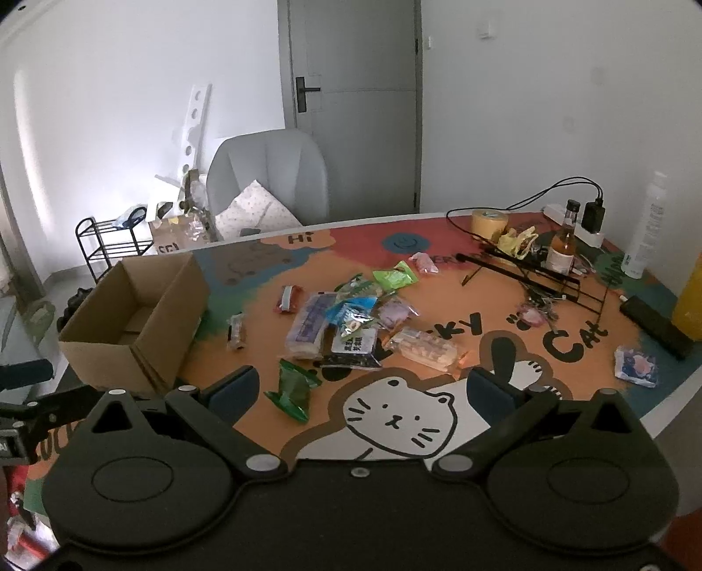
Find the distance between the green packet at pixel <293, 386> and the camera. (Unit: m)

about 0.336 meters

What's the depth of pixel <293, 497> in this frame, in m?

about 0.047 meters

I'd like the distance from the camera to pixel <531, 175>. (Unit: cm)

about 100.4 centimeters

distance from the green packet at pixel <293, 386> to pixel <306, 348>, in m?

about 0.060 meters

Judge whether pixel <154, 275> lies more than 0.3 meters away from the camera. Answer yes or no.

yes

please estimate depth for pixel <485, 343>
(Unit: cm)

about 41.7 centimeters

